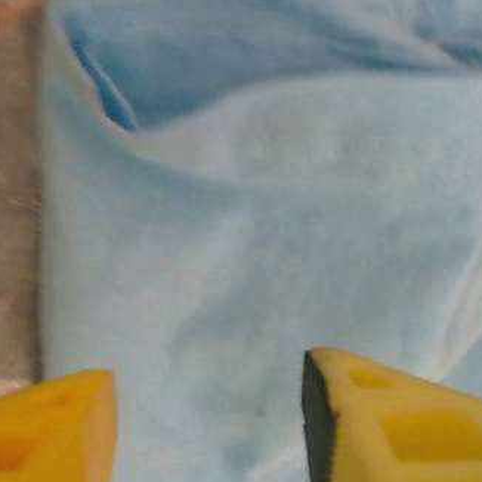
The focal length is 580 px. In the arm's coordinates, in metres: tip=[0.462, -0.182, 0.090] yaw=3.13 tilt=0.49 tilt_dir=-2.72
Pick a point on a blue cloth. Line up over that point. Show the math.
Blue cloth: pixel (343, 121)
Where the gripper would land: (104, 249)
Error right in the image ≈ 0.046 m
Error up in the image ≈ 0.034 m
Image right, in the arm's axes = (cos(yaw), sin(yaw)) = (cos(3.13), sin(3.13)) = (-1.000, 0.012)
Image up, in the arm's axes = (-sin(yaw), cos(yaw)) = (-0.012, -1.000)
Move = error right × image right + error up × image up = 0.046 × (-1.000, 0.012) + 0.034 × (-0.012, -1.000) = (-0.046, -0.033) m
Target = tip + move = (0.462, -0.182) + (-0.046, -0.033) = (0.416, -0.215) m
Length of the move = √((-0.046)² + (-0.033)²) = 0.057 m
Lined up before moving (within 0.02 m)? 0.057 ≥ 0.02, so no
